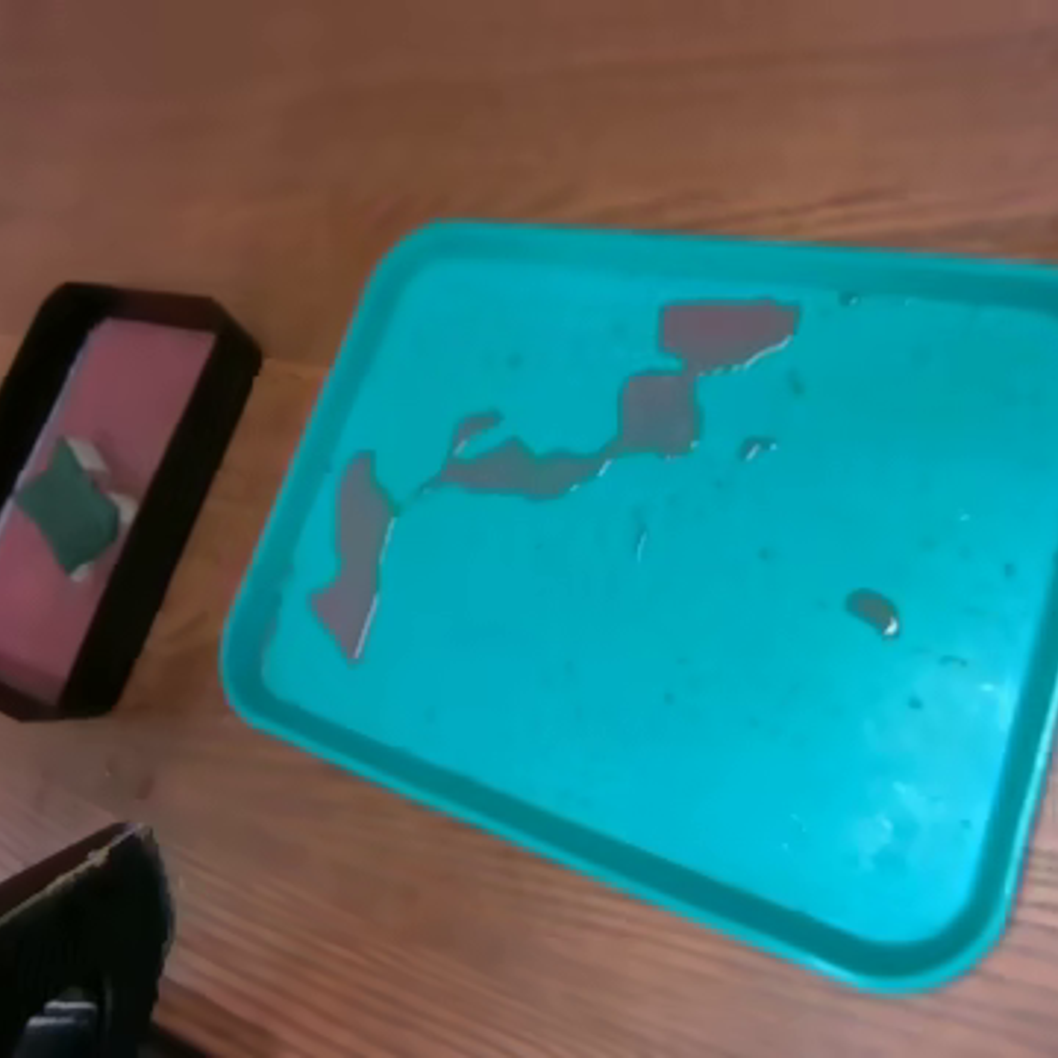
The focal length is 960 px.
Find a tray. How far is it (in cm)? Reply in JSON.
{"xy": [709, 465], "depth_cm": 45.4}
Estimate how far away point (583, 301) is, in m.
0.52
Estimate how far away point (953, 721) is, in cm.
37.4
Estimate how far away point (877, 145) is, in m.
0.48
